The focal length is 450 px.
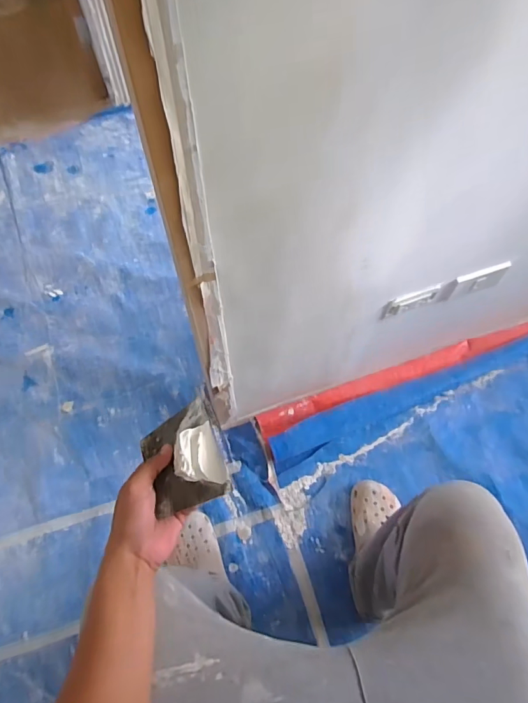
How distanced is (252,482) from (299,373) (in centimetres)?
27.2

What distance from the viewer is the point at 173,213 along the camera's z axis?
1.580 ft

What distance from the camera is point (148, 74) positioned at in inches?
13.85

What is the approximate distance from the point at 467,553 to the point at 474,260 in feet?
1.865

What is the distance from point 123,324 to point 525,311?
1.033 m

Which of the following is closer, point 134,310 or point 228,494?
point 228,494

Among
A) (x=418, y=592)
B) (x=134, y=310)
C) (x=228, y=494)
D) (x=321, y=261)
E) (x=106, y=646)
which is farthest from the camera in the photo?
(x=134, y=310)

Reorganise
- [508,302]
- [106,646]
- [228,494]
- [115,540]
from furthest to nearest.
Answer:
[508,302]
[228,494]
[115,540]
[106,646]

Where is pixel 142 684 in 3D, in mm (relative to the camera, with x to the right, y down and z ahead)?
(-116, 318, 414)

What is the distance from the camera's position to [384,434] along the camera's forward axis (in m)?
1.088

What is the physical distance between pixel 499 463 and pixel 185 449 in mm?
859

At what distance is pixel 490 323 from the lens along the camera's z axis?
1151 millimetres

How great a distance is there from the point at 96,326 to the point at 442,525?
39.59 inches

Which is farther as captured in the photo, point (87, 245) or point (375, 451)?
point (87, 245)

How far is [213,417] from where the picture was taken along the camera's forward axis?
1106 mm

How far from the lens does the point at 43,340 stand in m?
1.191

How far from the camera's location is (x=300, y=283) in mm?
688

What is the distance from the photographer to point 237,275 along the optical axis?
615mm

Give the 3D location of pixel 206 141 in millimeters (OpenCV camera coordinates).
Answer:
(-56, -201, 428)

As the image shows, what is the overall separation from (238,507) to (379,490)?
1.037 feet

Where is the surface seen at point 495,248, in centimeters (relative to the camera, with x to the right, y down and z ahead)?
(44.2, -19.6, 88.4)

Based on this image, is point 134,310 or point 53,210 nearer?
point 134,310

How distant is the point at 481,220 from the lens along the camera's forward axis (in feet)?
2.617
